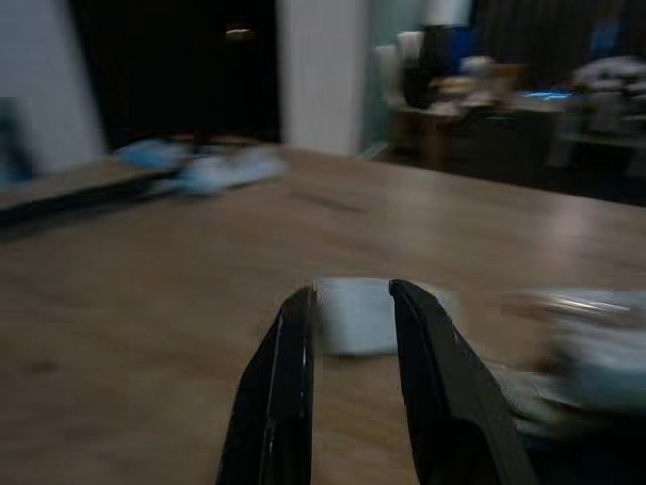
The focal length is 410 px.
- As seen in the photo, which lies farther from the camera: the spot at pixel (18, 97) or the spot at pixel (362, 261)?
- the spot at pixel (18, 97)
- Depth of the spot at pixel (250, 376) from the viewer? Use centimetres.
- approx. 7.5 cm
- The spot at pixel (58, 100) to the spot at pixel (304, 290), how far? Use centimetres.
- approx. 96.1 cm
- Please determine how far apart the spot at pixel (433, 384) and the spot at pixel (362, 261) are. Use centimetres.
- approx. 28.1 cm
